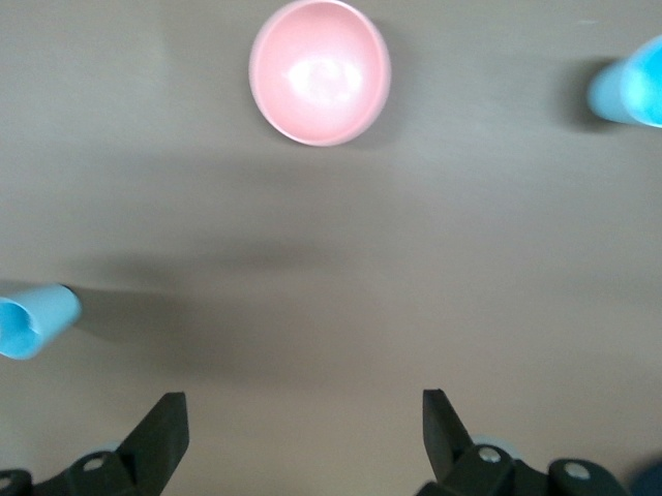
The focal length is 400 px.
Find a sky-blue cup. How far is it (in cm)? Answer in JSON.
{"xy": [37, 314], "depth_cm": 47.2}
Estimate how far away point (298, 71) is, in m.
0.423
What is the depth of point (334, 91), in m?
0.429
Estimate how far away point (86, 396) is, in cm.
59.3
